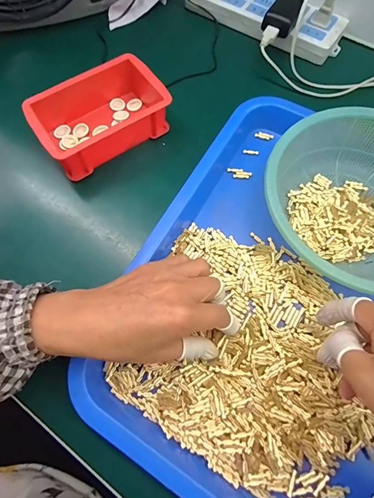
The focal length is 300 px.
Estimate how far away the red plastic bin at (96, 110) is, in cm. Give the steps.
Endpoints: (42, 146), (160, 81)
Real span ≈ 16.3 cm
Apparent span = sqrt((160 - 42)^2 + (146 - 81)^2) = 135 px
Depth = focal length * real span / apparent span = 300 * 16.3 / 135 = 36.2 cm
